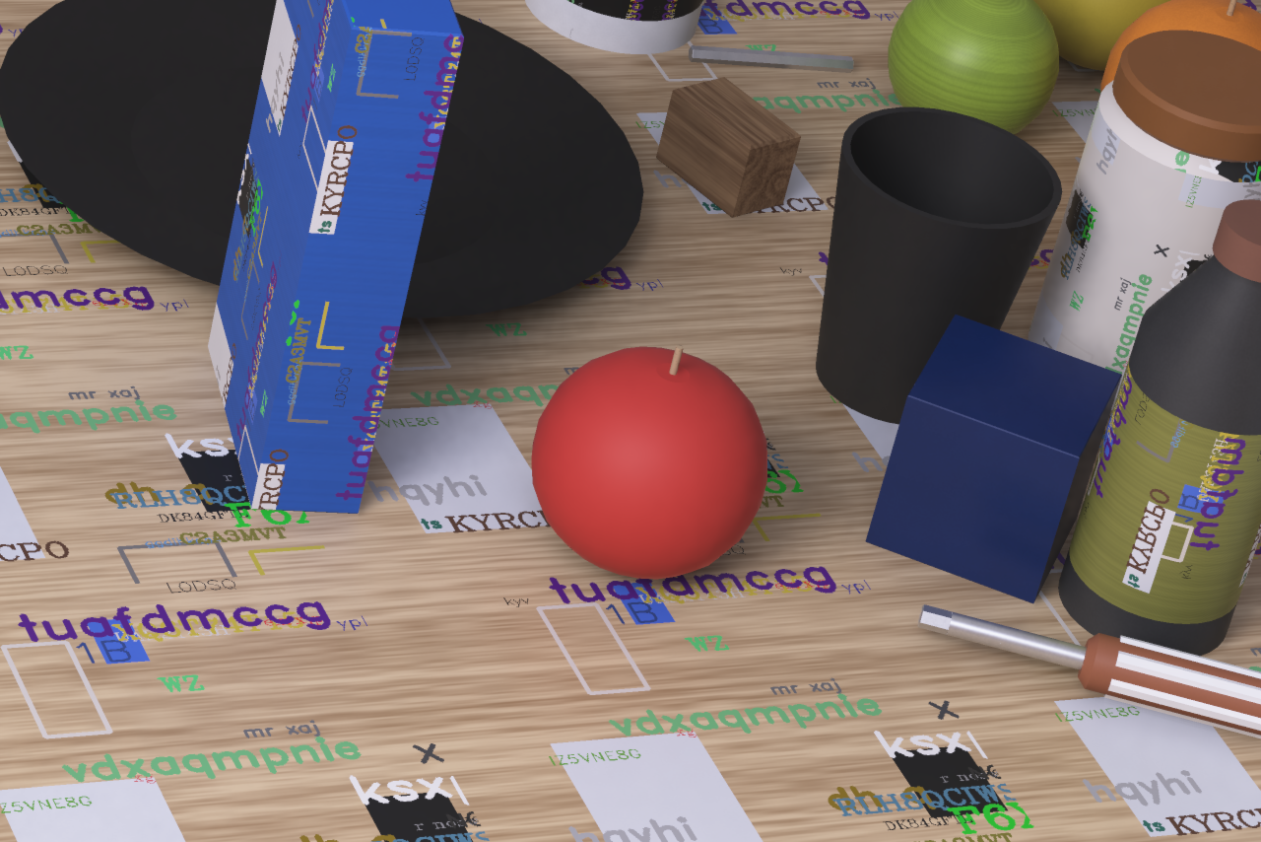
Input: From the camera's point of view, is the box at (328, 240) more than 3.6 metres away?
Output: no
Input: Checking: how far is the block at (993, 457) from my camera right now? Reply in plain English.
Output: Maybe 1.70 metres.
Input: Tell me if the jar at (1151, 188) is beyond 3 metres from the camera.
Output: no
